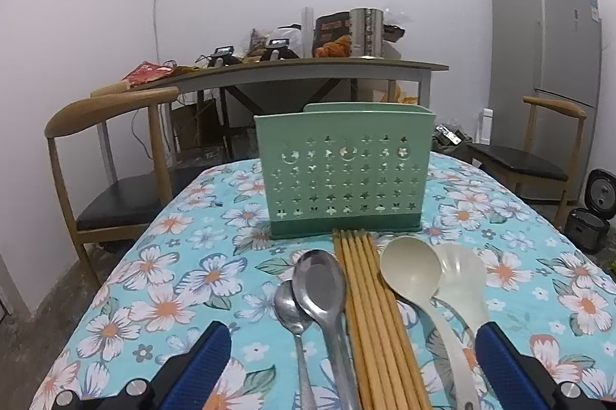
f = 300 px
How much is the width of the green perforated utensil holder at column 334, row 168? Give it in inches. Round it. about 7 inches
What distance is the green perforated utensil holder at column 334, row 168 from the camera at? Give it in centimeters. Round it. about 29 centimeters
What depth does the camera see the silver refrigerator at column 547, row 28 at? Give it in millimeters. about 1102 millimeters
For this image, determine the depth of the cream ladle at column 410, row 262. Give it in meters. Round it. about 0.25 meters
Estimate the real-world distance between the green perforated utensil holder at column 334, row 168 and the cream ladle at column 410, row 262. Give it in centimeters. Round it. about 12 centimeters
